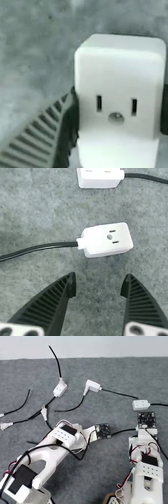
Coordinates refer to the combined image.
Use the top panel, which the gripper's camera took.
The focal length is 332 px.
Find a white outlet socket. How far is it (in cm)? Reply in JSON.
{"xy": [118, 85], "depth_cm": 10.9}
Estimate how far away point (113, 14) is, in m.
0.128
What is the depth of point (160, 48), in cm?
10.9
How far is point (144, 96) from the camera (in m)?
0.109
